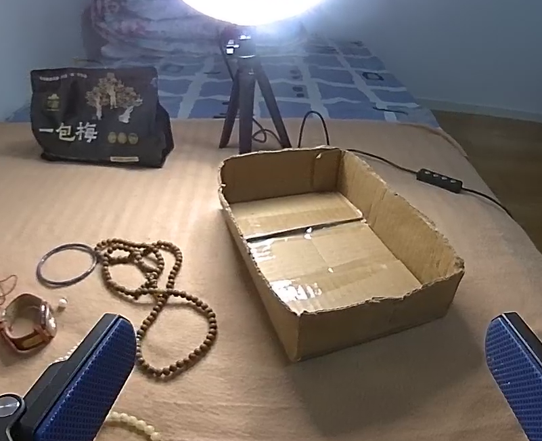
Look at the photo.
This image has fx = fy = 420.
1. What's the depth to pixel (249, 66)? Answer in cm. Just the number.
53.5
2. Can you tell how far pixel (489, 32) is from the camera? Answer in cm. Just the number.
161.0
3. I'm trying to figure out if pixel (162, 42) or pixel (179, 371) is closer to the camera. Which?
pixel (179, 371)
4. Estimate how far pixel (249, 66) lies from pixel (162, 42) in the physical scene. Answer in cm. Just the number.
82.7
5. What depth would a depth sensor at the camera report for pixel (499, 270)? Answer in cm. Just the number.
41.8
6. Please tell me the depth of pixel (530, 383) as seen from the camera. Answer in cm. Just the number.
7.6
